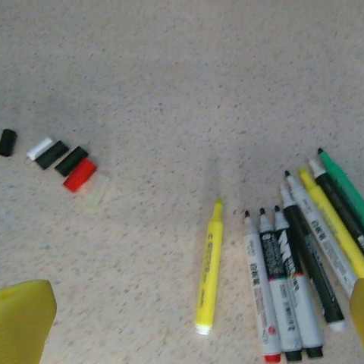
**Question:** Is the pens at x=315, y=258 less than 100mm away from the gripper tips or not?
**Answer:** no

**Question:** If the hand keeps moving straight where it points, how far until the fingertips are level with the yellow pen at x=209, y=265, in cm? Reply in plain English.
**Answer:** Only counting the approach direction, the yellow pen at x=209, y=265 is forward of the fingertip plane by 14cm.

